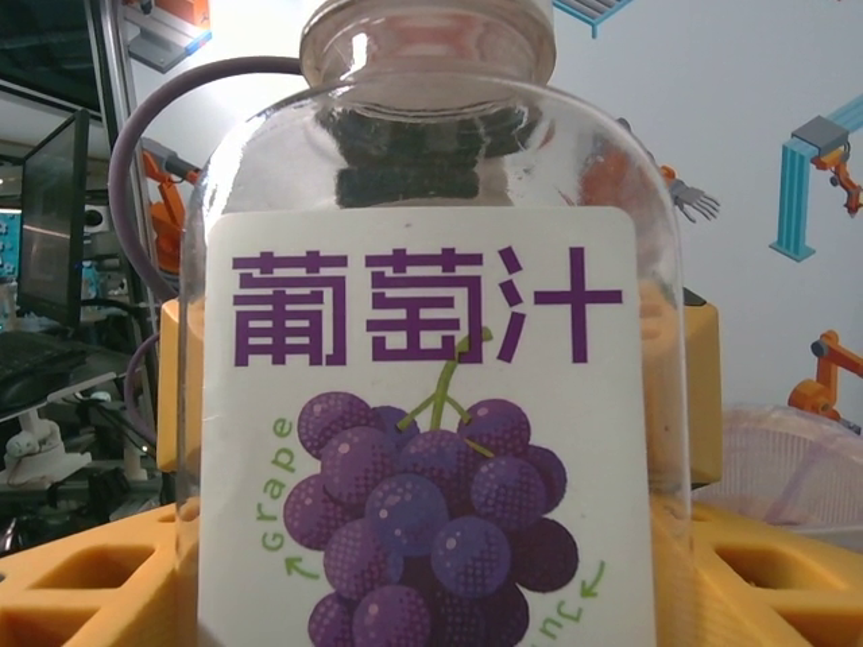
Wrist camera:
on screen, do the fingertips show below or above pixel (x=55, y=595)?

above

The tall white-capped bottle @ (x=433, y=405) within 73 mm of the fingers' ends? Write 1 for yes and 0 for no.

1

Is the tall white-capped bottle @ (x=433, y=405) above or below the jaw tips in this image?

above

